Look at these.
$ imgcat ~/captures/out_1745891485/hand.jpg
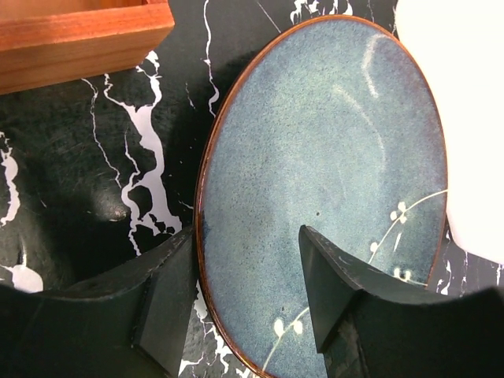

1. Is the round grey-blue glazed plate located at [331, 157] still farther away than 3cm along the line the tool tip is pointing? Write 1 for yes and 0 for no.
1
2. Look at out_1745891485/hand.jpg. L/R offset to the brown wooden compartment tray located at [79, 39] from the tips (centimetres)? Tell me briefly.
Looks like 4.2cm left.
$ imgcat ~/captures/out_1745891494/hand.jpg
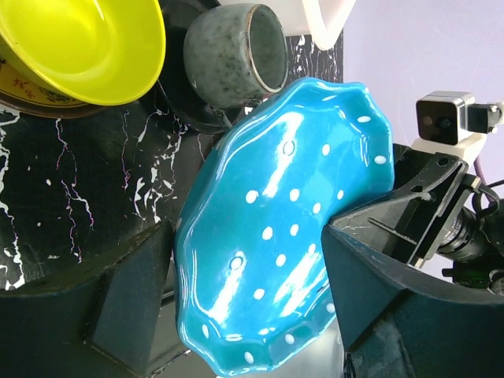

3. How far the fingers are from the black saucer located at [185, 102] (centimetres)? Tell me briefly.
About 19.8cm straight-line.
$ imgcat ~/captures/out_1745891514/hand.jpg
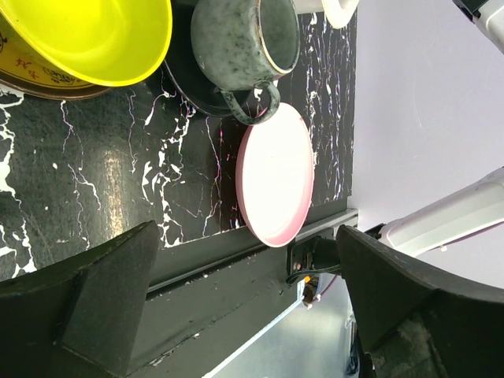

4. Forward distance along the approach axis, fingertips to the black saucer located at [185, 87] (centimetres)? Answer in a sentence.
That'd be 17.7cm.
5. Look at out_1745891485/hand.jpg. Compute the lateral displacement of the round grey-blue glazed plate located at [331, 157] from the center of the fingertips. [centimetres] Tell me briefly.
Around 5.0cm right.
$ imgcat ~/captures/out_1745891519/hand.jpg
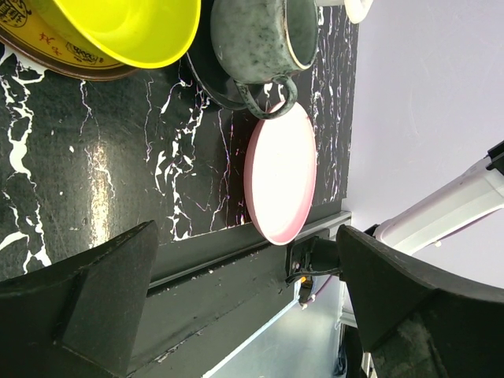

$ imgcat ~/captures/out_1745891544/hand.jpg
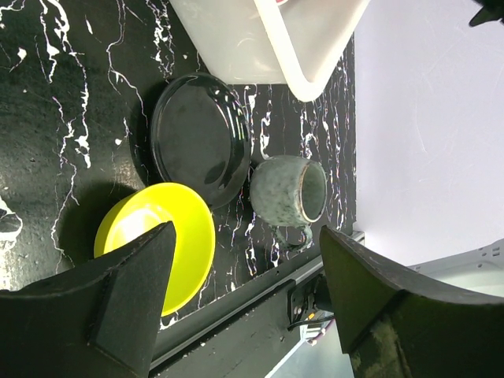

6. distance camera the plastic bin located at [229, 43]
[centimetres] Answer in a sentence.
It's about 30.0cm away.
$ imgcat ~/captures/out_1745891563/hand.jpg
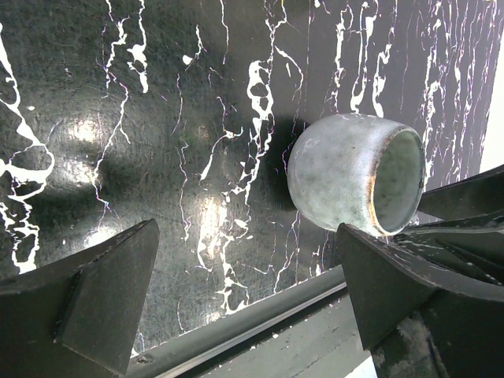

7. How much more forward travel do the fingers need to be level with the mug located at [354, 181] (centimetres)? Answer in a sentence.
I'd say 5.3cm.
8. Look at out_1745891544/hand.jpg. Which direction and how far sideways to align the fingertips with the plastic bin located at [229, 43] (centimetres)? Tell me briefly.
Probably 2.3cm left.
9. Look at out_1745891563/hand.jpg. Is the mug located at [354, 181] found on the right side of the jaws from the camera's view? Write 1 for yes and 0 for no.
1
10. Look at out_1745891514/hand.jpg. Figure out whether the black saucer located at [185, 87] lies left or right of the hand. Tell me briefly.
Left, I think.
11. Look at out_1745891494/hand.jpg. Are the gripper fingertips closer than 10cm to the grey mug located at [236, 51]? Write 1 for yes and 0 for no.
0
